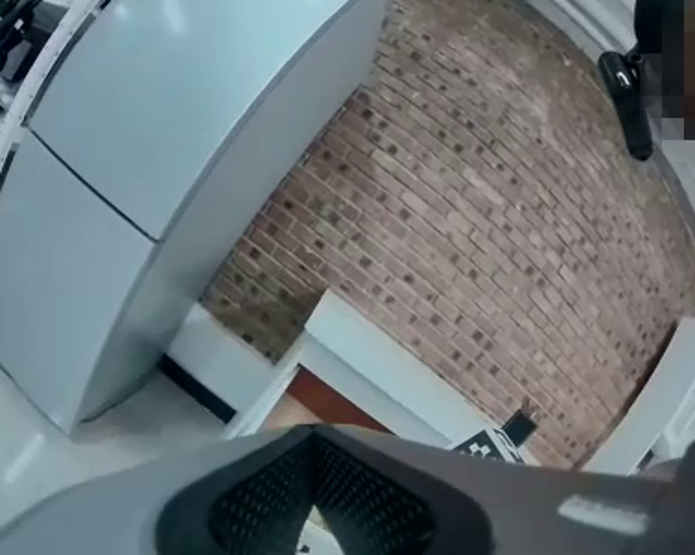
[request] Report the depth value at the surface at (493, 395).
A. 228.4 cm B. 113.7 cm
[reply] B. 113.7 cm
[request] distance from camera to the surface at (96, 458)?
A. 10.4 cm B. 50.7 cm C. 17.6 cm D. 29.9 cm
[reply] B. 50.7 cm
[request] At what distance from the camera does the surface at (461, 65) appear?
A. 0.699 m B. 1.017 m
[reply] B. 1.017 m
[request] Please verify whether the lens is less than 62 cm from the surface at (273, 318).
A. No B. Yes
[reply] A. No
